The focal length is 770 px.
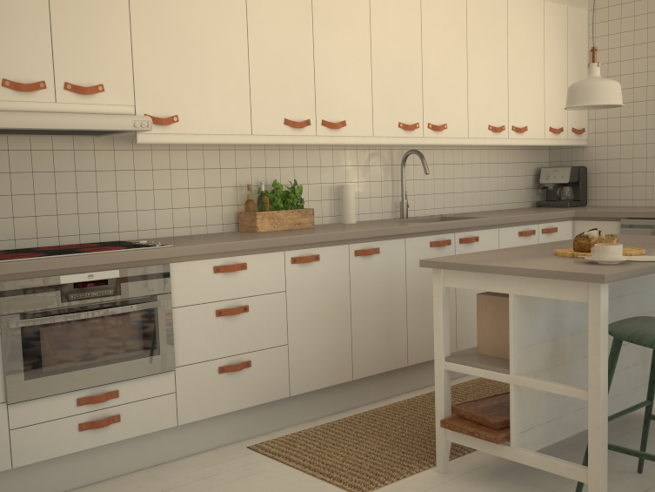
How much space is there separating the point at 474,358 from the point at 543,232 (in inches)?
84.3

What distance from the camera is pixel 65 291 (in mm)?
2914

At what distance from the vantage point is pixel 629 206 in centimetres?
532

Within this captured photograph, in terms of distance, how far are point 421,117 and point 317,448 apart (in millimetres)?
2045

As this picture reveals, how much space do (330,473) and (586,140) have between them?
354 centimetres

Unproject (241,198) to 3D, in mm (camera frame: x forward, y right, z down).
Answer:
(4088, -456, -248)

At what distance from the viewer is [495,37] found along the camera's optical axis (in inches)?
191

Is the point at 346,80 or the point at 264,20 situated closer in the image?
the point at 264,20

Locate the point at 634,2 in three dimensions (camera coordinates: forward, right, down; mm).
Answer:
(5267, 2087, -1654)

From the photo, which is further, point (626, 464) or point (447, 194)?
point (447, 194)

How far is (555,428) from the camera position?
2980 millimetres

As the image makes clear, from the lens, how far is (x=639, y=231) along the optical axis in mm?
4746

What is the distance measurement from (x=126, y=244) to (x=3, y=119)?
764mm

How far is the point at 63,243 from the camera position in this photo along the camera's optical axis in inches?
137

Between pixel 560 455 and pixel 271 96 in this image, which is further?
pixel 271 96

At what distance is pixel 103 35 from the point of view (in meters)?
3.21

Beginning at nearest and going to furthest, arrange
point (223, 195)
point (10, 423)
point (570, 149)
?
point (10, 423) → point (223, 195) → point (570, 149)

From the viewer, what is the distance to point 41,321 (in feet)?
9.33

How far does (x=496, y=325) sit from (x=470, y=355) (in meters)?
0.16

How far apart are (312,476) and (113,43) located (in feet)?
6.46

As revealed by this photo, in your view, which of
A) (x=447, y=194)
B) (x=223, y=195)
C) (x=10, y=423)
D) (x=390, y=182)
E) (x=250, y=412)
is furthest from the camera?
(x=447, y=194)

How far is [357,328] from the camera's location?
12.8ft

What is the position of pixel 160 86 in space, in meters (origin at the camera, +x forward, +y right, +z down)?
(3.39, -0.73, -0.70)
